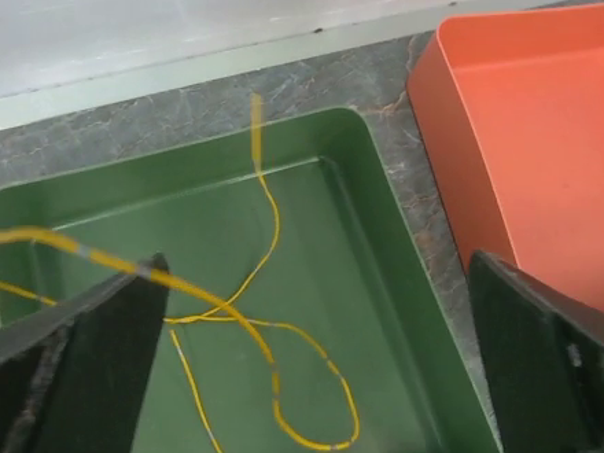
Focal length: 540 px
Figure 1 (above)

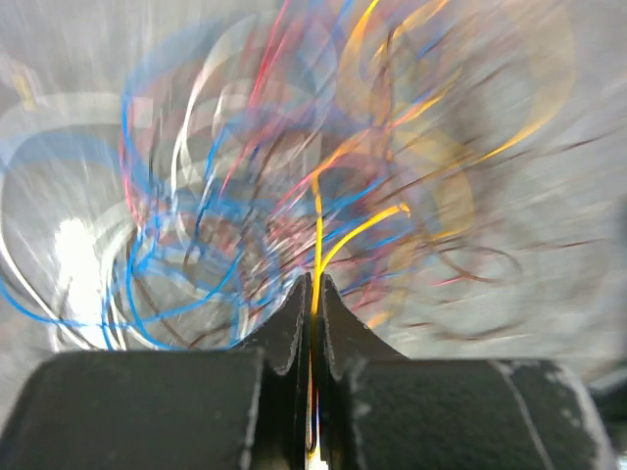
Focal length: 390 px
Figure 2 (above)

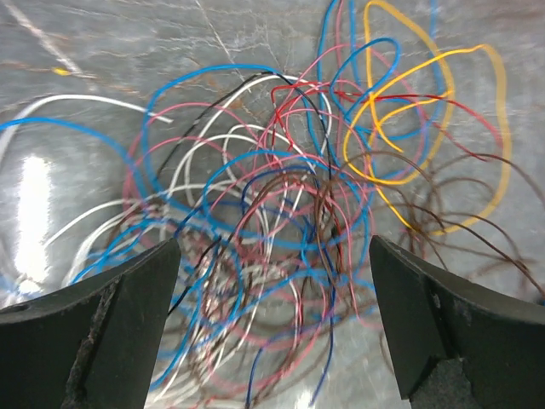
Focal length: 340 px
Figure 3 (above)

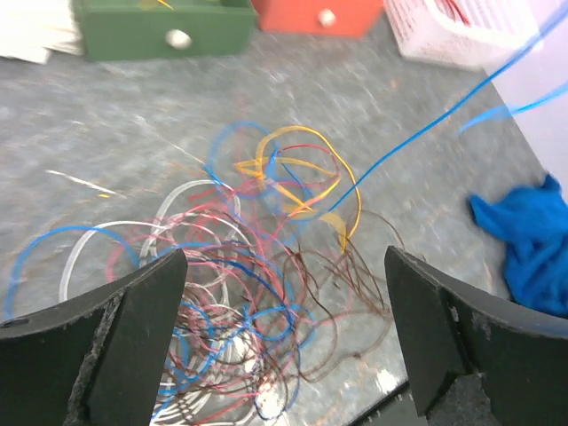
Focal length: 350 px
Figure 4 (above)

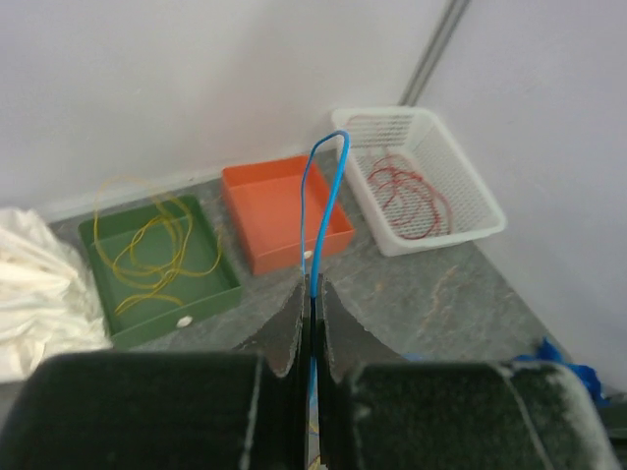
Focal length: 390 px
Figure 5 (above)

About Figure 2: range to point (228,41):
0.23 m.
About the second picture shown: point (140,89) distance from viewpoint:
0.22 m.
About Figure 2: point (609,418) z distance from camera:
0.38 m.
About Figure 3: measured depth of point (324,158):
0.24 m.
